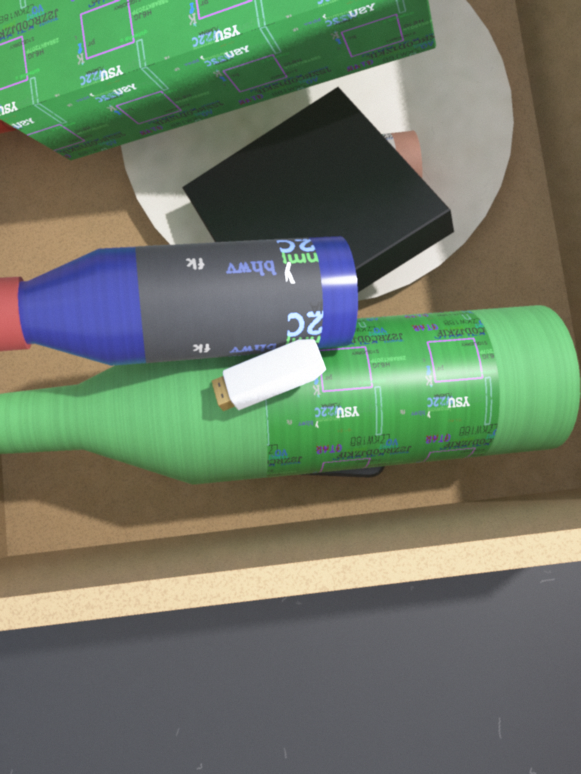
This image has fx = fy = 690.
greater camera distance (the box seen at (324, 190), the bottle seen at (186, 301)):
The box.
closer: the plug seen at (268, 375) or point (262, 606):
The plug seen at (268, 375).
farther item, point (420, 518) vs point (576, 342):
Point (576, 342).
distance camera to point (37, 683):
42.9cm.
point (4, 385) depth (from camera):
45.1cm.
point (7, 131) distance from lens:
45.9cm.
